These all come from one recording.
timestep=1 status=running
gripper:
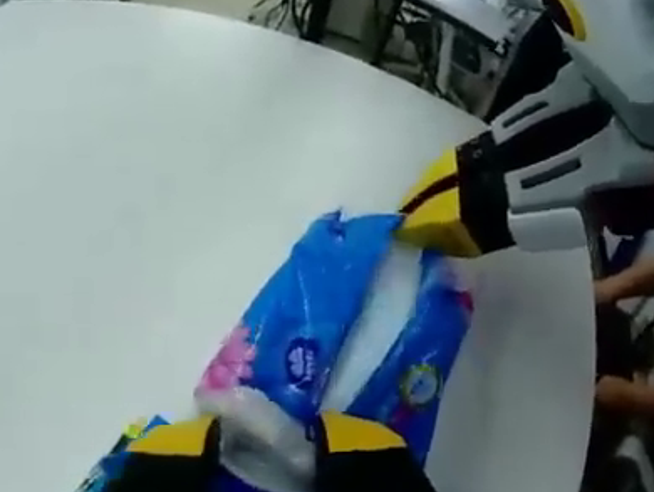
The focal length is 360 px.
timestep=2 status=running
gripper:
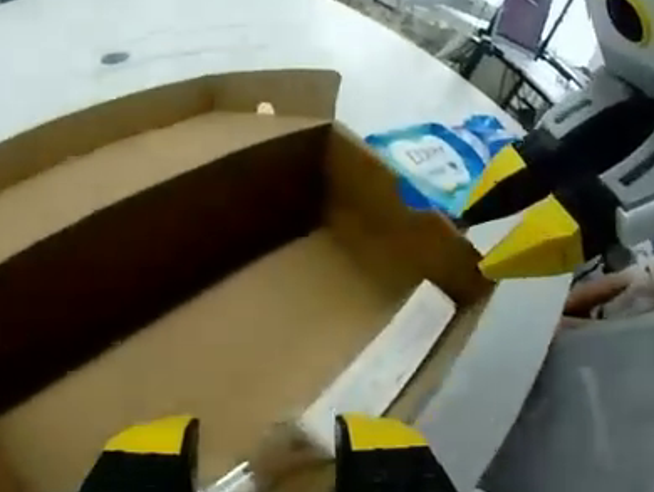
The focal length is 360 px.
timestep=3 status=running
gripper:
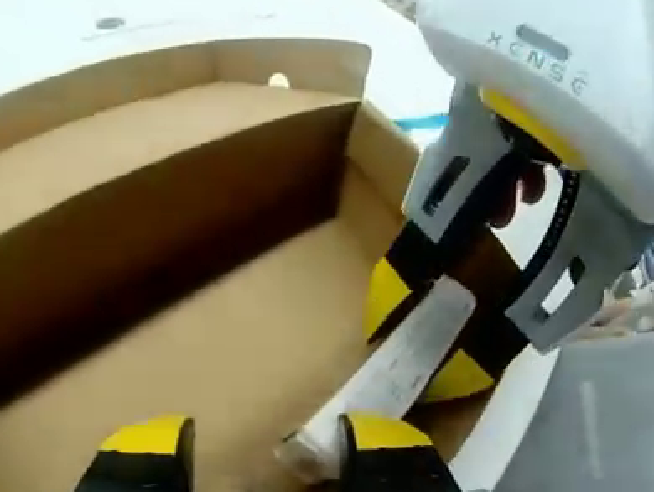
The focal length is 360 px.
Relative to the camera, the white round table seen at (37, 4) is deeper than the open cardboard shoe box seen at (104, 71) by 89 mm.
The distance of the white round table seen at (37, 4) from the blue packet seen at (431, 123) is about 559 mm.
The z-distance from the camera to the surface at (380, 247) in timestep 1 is 161 mm.
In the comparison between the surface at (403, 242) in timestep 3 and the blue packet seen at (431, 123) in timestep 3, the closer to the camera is the surface at (403, 242) in timestep 3.
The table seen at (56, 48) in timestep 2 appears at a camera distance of 344 mm.
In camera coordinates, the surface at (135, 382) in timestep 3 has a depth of 146 mm.
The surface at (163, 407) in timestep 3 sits 146 mm from the camera.
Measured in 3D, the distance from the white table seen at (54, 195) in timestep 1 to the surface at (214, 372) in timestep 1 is 175 mm.
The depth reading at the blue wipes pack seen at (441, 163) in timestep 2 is 353 mm.
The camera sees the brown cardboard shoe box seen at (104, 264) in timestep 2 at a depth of 155 mm.
